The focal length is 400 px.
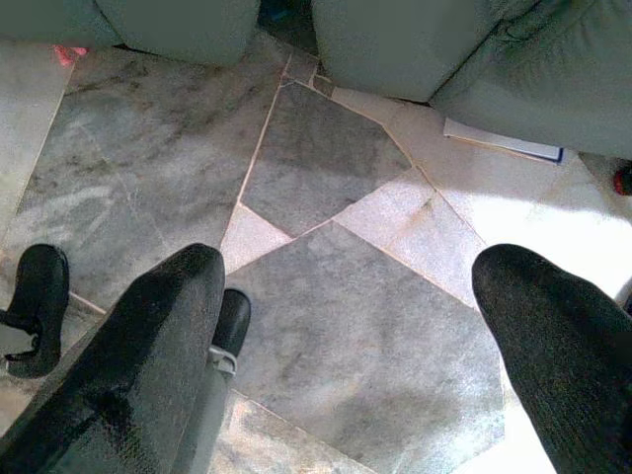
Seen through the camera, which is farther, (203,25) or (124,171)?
(124,171)

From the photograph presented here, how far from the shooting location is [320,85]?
662 millimetres

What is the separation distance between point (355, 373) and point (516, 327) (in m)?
0.60

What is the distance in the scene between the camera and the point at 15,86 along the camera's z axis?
2.052 ft

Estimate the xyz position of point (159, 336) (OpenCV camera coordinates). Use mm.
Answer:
(-25, 17, 64)

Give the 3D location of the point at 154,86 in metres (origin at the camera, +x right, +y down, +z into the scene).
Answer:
(-0.257, -0.234, 0.641)

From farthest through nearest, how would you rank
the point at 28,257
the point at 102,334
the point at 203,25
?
the point at 28,257, the point at 203,25, the point at 102,334

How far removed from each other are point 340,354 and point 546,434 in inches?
23.28

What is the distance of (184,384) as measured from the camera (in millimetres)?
77

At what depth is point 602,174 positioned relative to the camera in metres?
0.69

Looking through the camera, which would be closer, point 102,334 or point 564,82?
point 102,334

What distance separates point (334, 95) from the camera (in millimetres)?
662

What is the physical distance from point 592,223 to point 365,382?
47.5 centimetres

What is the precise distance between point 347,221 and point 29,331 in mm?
485

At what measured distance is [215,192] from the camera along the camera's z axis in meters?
0.64

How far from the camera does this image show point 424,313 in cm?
65.2

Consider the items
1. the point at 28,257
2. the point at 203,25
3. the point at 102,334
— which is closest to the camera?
the point at 102,334

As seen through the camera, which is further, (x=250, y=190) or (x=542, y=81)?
(x=250, y=190)

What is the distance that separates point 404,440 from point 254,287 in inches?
13.89

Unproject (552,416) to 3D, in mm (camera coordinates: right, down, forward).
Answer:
(44, 34, 73)

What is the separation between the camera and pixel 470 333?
655 millimetres

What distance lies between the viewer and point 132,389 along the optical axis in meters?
0.06

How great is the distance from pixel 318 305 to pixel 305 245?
9.9 centimetres
